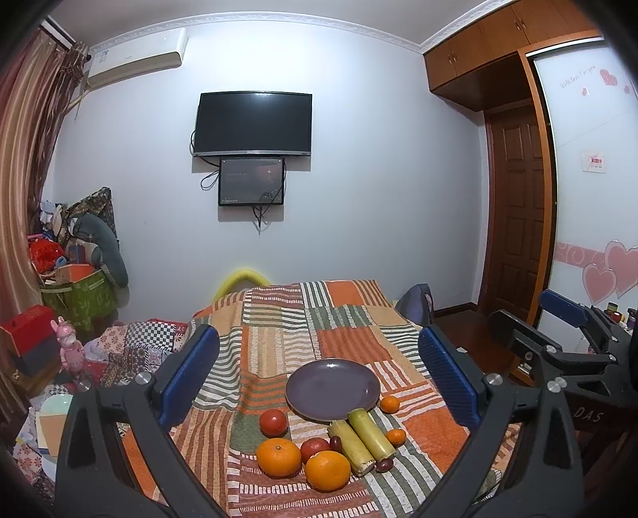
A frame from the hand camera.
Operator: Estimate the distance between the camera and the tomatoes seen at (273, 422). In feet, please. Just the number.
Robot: 1.1
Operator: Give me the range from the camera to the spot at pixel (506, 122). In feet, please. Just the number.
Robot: 4.9
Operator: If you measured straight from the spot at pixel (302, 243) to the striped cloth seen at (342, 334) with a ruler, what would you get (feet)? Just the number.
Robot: 3.2
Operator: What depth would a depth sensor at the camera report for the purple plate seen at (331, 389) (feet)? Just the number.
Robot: 1.5
